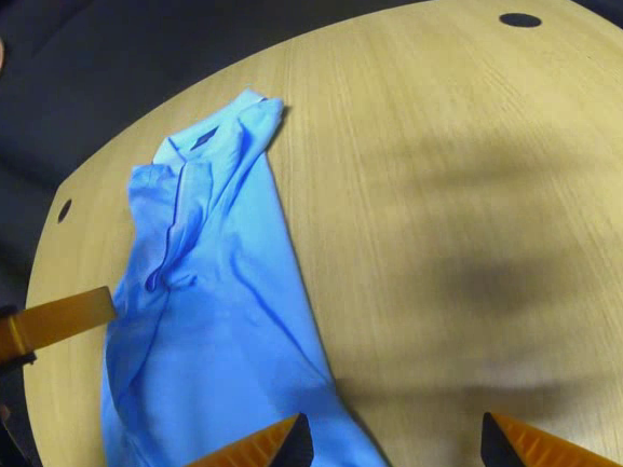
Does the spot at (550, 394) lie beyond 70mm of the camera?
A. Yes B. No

A. Yes

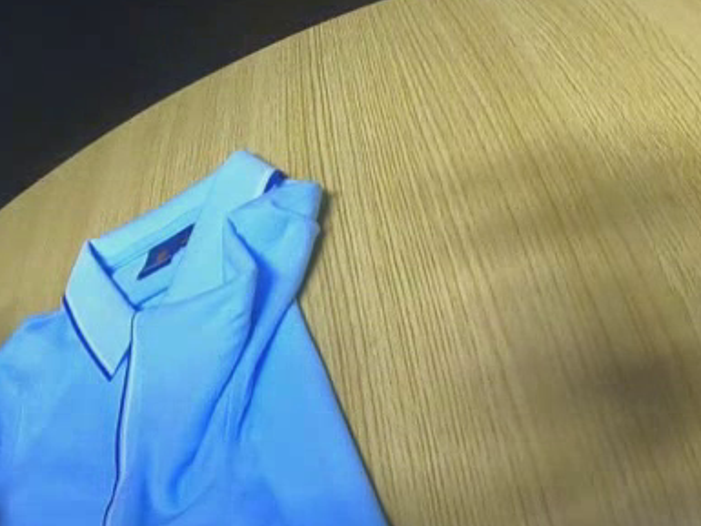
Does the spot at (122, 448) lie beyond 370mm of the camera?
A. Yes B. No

B. No

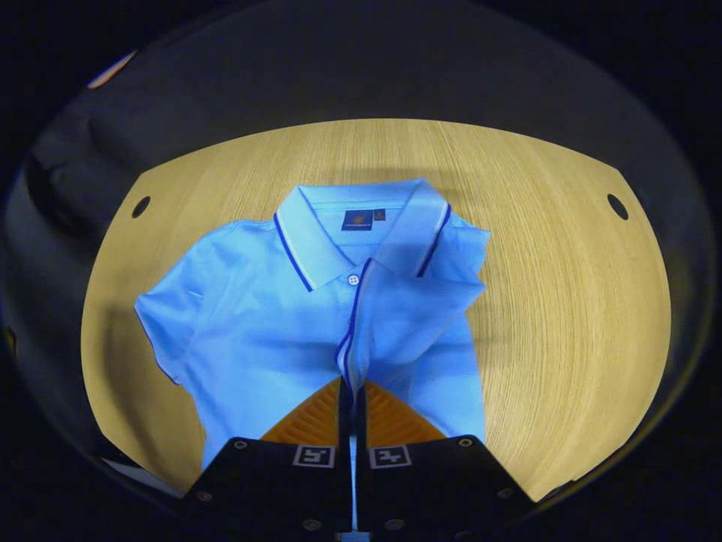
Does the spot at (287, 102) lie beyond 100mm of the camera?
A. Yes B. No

A. Yes

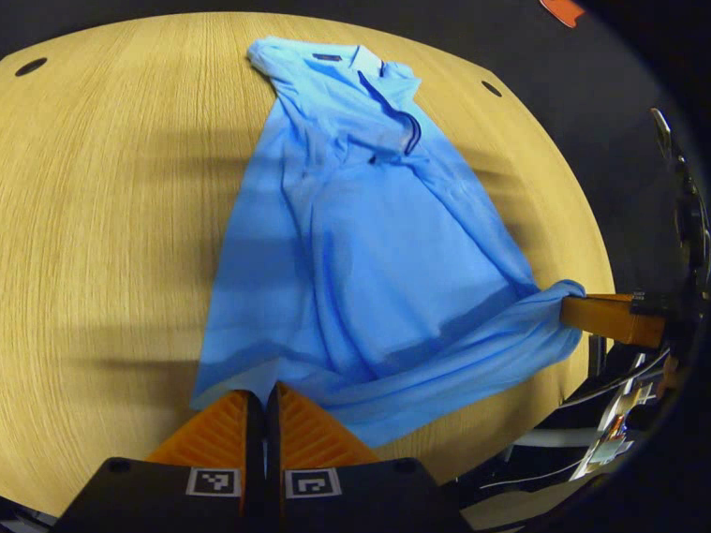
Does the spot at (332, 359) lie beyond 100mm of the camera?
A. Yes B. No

A. Yes

